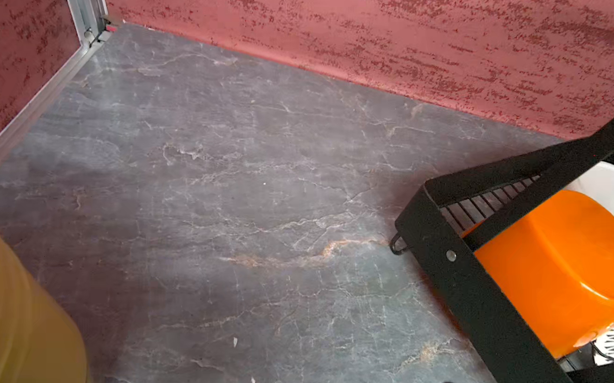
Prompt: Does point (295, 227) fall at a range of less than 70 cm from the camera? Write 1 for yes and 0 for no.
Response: 1

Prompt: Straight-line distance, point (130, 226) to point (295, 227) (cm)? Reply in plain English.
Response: Somewhere around 14.6 cm.

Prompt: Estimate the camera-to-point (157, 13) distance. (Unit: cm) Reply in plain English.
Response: It's about 45.4 cm away.

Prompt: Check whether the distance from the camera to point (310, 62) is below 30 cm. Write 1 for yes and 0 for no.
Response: 0

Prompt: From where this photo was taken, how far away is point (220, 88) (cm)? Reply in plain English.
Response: That's 39.6 cm.

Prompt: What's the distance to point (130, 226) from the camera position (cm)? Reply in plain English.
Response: Maybe 25.4 cm.

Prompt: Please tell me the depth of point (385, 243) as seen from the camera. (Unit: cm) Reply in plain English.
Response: Approximately 31.3 cm.

